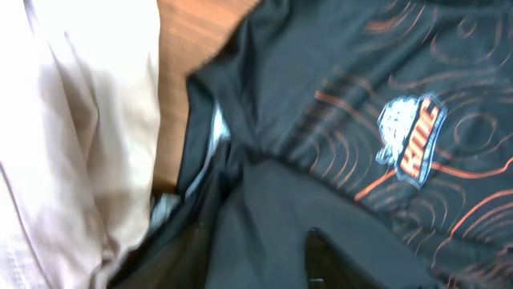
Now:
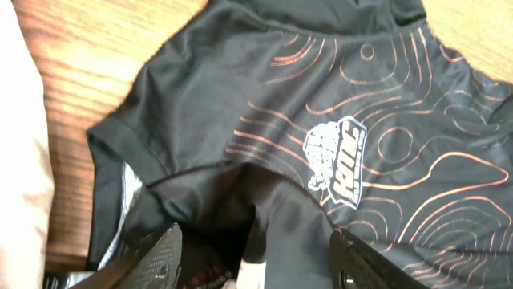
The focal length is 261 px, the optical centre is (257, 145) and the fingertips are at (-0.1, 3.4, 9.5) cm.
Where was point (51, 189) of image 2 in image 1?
[158, 120]
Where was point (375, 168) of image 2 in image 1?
[447, 152]
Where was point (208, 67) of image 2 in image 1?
[303, 25]
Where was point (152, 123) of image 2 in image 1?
[247, 73]
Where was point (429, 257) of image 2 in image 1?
[487, 256]
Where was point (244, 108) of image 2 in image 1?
[329, 72]
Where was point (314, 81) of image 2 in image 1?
[403, 53]
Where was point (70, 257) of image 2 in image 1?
[163, 180]
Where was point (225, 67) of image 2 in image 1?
[318, 27]
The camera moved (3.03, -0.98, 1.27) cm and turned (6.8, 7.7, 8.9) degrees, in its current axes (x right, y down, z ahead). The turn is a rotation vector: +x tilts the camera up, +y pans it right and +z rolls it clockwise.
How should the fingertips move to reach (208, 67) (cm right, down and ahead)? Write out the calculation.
In image 1: (303, 25)
Lens distortion: small
Without the rotation = (303, 25) rotated by (-6.8, -7.7, -8.9) degrees = (251, 59)
Parallax in x = 251 − 208 = 43 px
Pixels from centre = 251 − 257 = -6 px
Depth = (focal length × move right − pixels from centre × move ahead) / parallax = (261 × 3.03 − (-6) × 1.27) / 43 = (790.83 − (-7.62)) / 43 = 798.45 / 43 = 18.6 cm
Right of the camera = (x − centre x) × depth / focal length = (208 − 257) × 18.6 / 261 = -3.5 cm
Down from the camera = (y − centre y) × depth / focal length = (67 − 145) × 18.6 / 261 = -5.6 cm
From the fingertips = (right, down, depth) − fingertips = (-3.5, -5.6, 18.6) − (-0.1, 3.4, 9.5) = (-3.4, -9.0, 9.1) cm
Between the fingers? no
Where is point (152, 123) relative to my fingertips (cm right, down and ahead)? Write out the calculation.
In image 1: (247, 73)
Lens distortion: small
Without the rotation = (247, 73) rotated by (-6.8, -7.7, -8.9) degrees = (204, 110)
Parallax in x = 204 − 152 = 52 px
Pixels from centre = 204 − 257 = -53 px
Depth = (focal length × move right − pixels from centre × move ahead) / parallax = (261 × 3.03 − (-53) × 1.27) / 52 = (790.83 − (-67.31)) / 52 = 858.14 / 52 = 16.5 cm
Right of the camera = (x − centre x) × depth / focal length = (152 − 257) × 16.5 / 261 = -6.6 cm
Down from the camera = (y − centre y) × depth / focal length = (123 − 145) × 16.5 / 261 = -1.4 cm
From the fingertips = (right, down, depth) − fingertips = (-6.6, -1.4, 16.5) − (-0.1, 3.4, 9.5) = (-6.5, -4.8, 7.0) cm
Between the fingers? no
